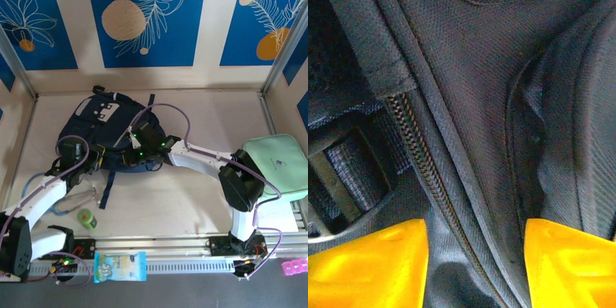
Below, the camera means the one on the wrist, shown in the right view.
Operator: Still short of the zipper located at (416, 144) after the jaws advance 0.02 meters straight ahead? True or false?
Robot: false
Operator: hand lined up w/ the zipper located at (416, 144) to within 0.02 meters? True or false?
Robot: false
